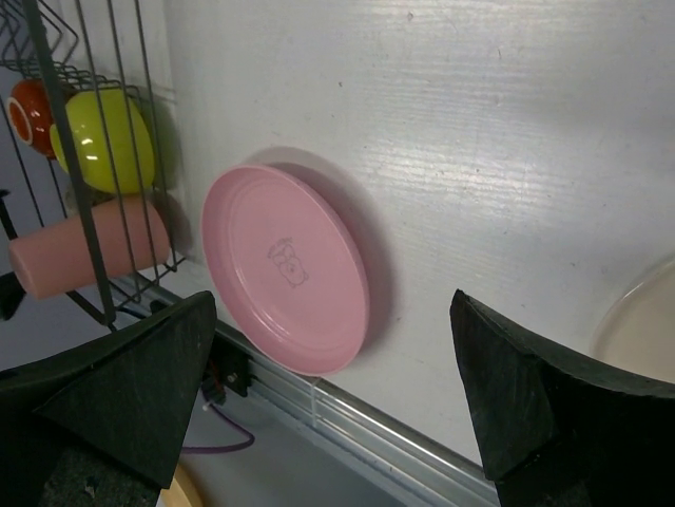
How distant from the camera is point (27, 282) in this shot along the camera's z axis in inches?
15.08

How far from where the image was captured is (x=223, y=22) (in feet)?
1.067

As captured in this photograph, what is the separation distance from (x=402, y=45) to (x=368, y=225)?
0.123 m

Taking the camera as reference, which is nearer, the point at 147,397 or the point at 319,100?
the point at 147,397

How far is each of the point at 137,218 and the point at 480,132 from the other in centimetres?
35.3

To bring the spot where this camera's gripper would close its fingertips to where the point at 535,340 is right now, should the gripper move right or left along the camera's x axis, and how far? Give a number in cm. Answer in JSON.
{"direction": "right", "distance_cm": 5.0}

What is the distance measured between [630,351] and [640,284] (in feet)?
0.133

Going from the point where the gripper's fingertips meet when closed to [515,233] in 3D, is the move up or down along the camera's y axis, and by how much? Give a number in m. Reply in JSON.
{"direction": "up", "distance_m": 0.029}

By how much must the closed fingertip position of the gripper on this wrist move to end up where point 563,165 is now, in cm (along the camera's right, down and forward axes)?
(12.0, -6.4, 6.8)

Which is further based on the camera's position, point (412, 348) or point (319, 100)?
point (412, 348)

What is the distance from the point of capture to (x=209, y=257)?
0.423 meters

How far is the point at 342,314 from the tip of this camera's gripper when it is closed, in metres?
0.218

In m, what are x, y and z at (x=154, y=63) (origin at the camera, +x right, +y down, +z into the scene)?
(-0.185, -0.181, 0.397)

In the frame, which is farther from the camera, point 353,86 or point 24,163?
point 24,163

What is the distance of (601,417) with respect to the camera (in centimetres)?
6.0

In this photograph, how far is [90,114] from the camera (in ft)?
1.241

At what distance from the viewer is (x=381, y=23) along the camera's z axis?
249mm

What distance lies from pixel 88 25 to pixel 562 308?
53.3 centimetres

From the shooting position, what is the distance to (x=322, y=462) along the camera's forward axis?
48.1cm

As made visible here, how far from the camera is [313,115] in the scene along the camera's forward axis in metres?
0.305

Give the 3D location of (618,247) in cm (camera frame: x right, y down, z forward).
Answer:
(14.3, -0.2, 21.6)

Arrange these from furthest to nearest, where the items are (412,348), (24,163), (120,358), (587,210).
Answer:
(24,163) > (412,348) > (587,210) > (120,358)

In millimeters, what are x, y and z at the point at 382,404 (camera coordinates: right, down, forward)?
(33, 139, 378)

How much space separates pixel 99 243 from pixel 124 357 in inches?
14.65

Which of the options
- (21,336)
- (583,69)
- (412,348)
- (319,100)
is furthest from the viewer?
(21,336)

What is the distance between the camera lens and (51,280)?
387 mm

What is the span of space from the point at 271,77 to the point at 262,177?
0.273 ft
